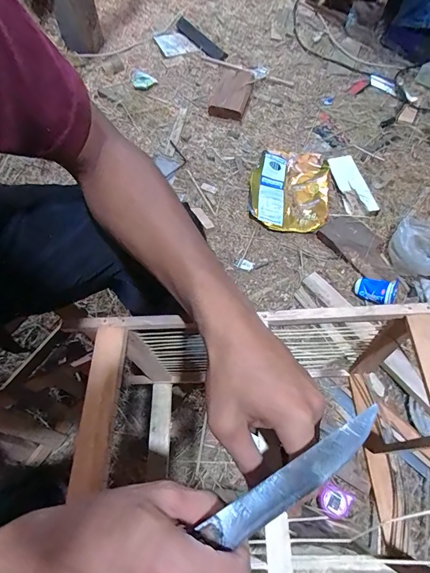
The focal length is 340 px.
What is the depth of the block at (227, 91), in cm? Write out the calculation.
Endpoints: (237, 69), (224, 119)
True span: about 17.0 cm
Span in the image = sqrt((237 - 224)^2 + (119 - 69)^2) = 52 px
Depth = focal length * true span / span in the image = 340 * 17.0 / 52 = 111.2 cm
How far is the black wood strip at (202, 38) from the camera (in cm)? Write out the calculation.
Endpoints: (177, 21), (224, 60)
True span: about 22.7 cm
Span in the image = sqrt((224 - 177)^2 + (60 - 21)^2) = 61 px
Depth = focal length * true span / span in the image = 340 * 22.7 / 61 = 126.5 cm
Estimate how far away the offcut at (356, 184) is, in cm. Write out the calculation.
Endpoints: (338, 156), (369, 213)
True span: about 19.1 cm
Span in the image = sqrt((369 - 338)^2 + (213 - 156)^2) = 65 px
Depth = focal length * true span / span in the image = 340 * 19.1 / 65 = 99.9 cm
